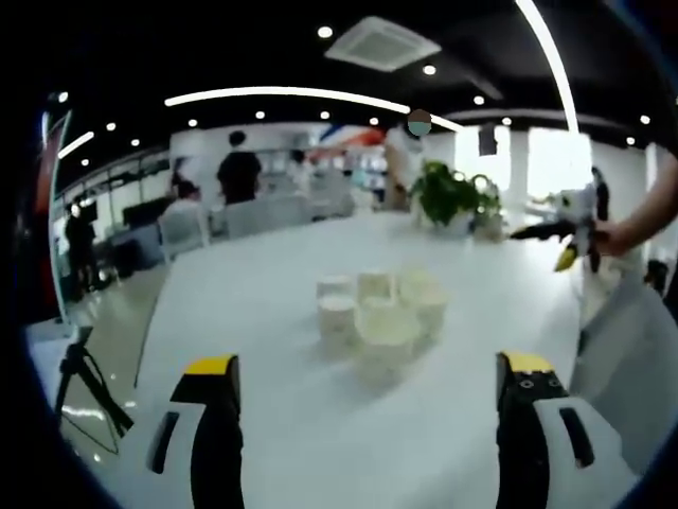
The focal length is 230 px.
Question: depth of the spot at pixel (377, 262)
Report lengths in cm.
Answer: 66.1 cm.

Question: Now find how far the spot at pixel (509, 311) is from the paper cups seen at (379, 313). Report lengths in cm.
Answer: 30.3 cm.

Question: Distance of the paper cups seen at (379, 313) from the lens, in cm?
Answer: 29.0 cm.

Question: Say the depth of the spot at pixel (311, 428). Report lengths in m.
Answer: 0.198 m.

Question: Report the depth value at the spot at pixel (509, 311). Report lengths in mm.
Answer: 390 mm.

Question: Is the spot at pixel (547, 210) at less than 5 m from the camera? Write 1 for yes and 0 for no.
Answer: 1

